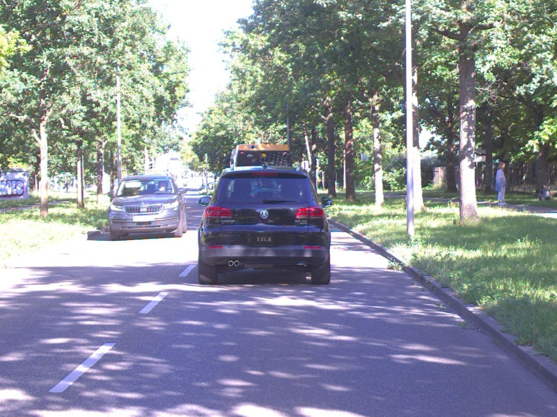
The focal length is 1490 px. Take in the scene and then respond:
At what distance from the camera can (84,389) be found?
10.7 meters

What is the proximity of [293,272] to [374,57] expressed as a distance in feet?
83.4

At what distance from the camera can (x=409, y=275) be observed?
2293cm

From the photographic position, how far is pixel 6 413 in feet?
31.3

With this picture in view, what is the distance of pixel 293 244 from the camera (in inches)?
769

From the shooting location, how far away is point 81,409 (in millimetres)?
9767

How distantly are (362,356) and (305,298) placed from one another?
18.7ft

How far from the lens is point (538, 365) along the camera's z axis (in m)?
11.9

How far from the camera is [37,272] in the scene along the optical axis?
25289 millimetres

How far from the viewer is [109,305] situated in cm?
1785

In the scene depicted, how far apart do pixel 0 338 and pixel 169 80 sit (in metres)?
50.5

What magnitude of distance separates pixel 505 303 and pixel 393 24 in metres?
26.4

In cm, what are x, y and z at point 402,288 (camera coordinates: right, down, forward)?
(167, 108, 2005)

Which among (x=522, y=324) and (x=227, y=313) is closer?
(x=522, y=324)

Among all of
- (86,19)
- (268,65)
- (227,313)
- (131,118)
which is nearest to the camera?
(227,313)

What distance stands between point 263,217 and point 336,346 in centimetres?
627

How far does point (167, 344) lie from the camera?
13407 mm

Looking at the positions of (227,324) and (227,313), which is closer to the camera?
(227,324)

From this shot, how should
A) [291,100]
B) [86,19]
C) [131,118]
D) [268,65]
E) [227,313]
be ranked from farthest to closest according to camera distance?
1. [291,100]
2. [268,65]
3. [131,118]
4. [86,19]
5. [227,313]

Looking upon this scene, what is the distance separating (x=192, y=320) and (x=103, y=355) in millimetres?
3203

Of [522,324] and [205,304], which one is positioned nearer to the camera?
[522,324]

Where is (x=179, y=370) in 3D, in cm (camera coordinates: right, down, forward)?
(-77, 127, 1168)

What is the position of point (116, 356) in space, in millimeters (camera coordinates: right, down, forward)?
(-1361, 1241, 12566)
